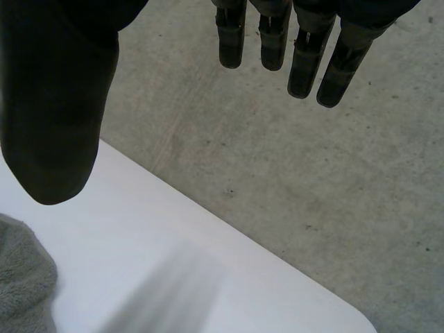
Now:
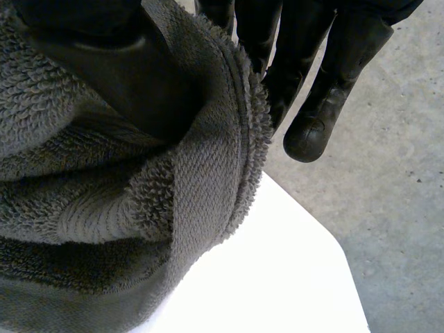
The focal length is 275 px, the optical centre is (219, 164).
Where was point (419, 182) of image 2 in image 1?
[428, 251]
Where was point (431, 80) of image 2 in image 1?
[408, 163]
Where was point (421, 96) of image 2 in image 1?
[404, 177]
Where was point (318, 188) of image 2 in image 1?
[335, 268]
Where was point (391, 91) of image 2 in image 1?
[377, 176]
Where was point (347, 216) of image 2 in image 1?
[369, 291]
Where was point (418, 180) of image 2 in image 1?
[427, 249]
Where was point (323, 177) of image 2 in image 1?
[337, 258]
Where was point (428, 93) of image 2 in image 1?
[409, 173]
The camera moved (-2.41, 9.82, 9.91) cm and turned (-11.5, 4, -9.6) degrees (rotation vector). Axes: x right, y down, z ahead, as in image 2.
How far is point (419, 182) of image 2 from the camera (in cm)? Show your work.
Same point in image 1: (428, 251)
Lens distortion: small
With the camera's turn undone = (428, 251) rotated by (11.5, -4, 9.6) degrees = (379, 219)
Disparity in x = 379 - 419 = -40 px
Pixels from centre = 379 - 219 = 160 px
Depth = (focal length * move right - pixels from centre * move ahead) / disparity = (275 * (-2.41) - 160 * 9.91) / (-40) = (-662.75 - 1585.6) / (-40) = -2248.35 / (-40) = 56.2 cm
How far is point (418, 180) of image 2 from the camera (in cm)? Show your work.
Same point in image 1: (427, 249)
Lens distortion: small
With the camera's turn undone = (427, 249) rotated by (11.5, -4, 9.6) degrees = (378, 218)
Disparity in x = 378 - 418 = -40 px
Pixels from centre = 378 - 219 = 159 px
Depth = (focal length * move right - pixels from centre * move ahead) / disparity = (275 * (-2.41) - 159 * 9.91) / (-40) = (-662.75 - 1575.69) / (-40) = -2238.44 / (-40) = 56.0 cm
